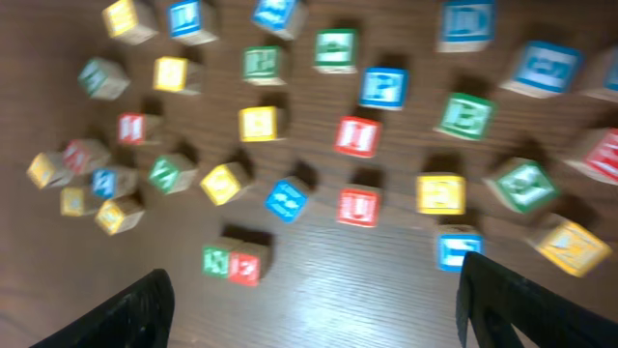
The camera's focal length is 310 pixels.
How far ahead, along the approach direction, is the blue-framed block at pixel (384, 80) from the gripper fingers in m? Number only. 0.187
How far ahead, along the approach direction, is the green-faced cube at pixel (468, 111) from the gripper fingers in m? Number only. 0.163
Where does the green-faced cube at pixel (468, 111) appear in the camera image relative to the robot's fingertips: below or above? above
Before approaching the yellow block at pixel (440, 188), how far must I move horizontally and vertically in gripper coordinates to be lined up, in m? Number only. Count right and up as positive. (0.105, -0.043)
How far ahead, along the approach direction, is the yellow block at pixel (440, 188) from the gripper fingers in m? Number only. 0.148
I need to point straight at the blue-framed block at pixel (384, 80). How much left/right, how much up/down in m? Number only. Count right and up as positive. (0.062, 0.034)
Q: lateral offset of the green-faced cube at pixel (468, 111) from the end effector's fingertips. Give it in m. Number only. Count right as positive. 0.122
